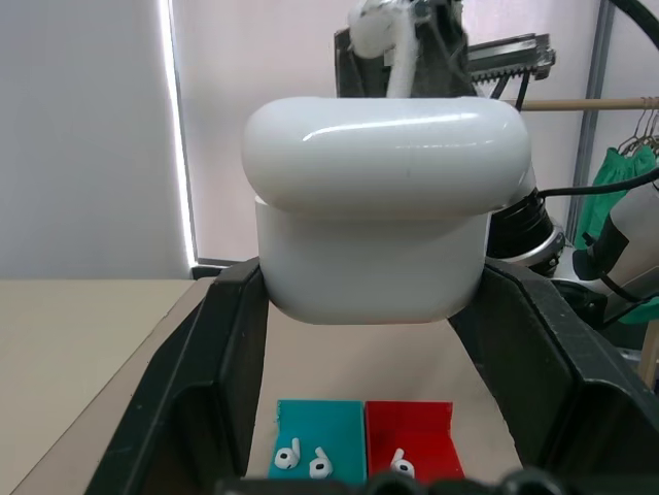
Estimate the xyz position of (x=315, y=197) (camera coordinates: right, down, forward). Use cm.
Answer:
(-0.2, -0.9, 7.0)

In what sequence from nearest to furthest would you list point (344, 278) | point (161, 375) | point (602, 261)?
point (161, 375)
point (344, 278)
point (602, 261)

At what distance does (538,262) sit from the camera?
32.9 cm

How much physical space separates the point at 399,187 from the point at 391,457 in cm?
29.6

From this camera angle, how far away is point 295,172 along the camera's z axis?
68mm

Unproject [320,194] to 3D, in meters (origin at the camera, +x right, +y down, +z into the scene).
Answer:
(-0.002, -0.010, 0.070)

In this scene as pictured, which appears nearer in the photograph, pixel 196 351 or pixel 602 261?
pixel 196 351

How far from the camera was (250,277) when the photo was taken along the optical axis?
0.09m

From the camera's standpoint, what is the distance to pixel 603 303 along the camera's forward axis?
1.114ft

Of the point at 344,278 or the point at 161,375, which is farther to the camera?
the point at 344,278

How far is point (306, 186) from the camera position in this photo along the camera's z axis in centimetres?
6.9

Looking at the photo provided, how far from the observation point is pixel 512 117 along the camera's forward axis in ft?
0.23

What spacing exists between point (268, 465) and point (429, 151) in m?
0.31

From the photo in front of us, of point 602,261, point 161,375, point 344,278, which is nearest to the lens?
point 161,375

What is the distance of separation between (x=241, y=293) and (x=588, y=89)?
3.936ft

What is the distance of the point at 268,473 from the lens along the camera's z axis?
29.9cm

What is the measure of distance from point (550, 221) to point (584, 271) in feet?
0.19

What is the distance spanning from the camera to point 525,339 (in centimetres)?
7.0

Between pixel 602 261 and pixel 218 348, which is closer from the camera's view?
pixel 218 348

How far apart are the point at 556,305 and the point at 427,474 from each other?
10.62 inches

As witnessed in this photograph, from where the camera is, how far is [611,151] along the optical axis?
89.4cm

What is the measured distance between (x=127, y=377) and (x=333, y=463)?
0.874ft

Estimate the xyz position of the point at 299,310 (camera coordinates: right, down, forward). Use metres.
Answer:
(-0.007, 0.013, 0.089)
